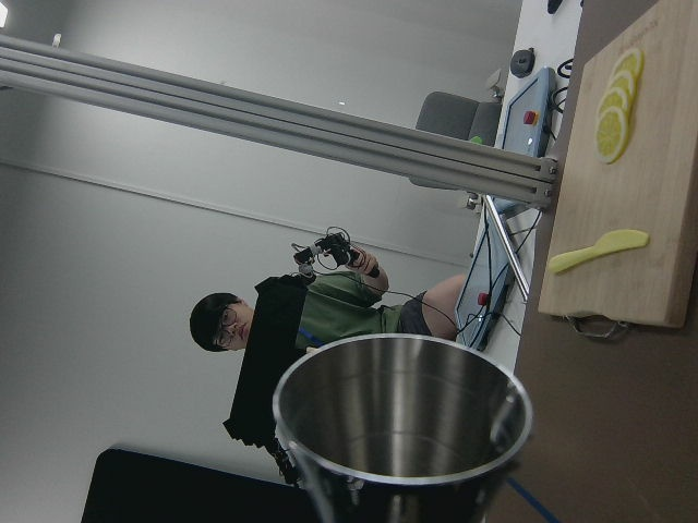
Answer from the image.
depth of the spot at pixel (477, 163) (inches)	26.8
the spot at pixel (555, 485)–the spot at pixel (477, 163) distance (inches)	15.7
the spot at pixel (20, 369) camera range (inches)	96.9
